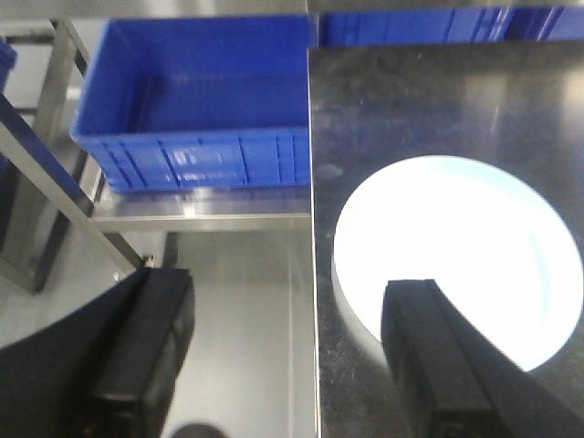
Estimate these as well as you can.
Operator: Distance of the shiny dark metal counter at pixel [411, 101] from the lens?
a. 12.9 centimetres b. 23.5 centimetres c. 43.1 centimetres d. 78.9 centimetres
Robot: c.
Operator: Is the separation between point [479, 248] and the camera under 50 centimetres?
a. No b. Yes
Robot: b.
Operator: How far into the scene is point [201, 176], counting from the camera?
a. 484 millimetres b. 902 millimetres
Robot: b.
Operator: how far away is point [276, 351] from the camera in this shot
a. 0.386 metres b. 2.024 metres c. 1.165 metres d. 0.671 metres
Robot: c.
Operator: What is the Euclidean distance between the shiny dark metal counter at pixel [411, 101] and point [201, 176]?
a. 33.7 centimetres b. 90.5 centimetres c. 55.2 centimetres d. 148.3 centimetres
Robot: c.
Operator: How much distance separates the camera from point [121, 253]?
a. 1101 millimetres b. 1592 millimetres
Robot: a.
